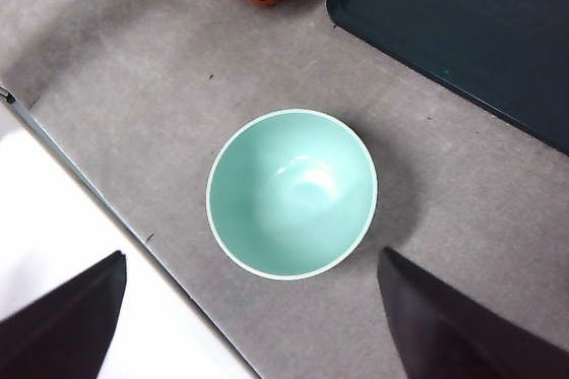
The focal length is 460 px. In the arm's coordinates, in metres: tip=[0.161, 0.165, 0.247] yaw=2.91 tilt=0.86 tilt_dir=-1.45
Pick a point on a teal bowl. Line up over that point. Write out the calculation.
Teal bowl: at (292, 191)
Going straight down, the gripper lands at: (374, 324)
Offset right in the image: about -0.052 m
Offset up in the image: about 0.100 m
Image right, in the arm's axes = (cos(yaw), sin(yaw)) = (cos(2.91), sin(2.91)) = (-0.973, 0.230)
Image up, in the arm's axes = (-sin(yaw), cos(yaw)) = (-0.230, -0.973)
Move = offset right * image right + offset up * image up = -0.052 * (-0.973, 0.230) + 0.100 * (-0.230, -0.973) = (0.028, -0.109) m
Target = tip + move = (0.161, 0.165) + (0.028, -0.109) = (0.189, 0.056) m
Length of the move = sqrt(0.028^2 + (-0.109)^2) = 0.113 m
Lined up before moving (within 0.02 m)? 0.113 >= 0.02, so no
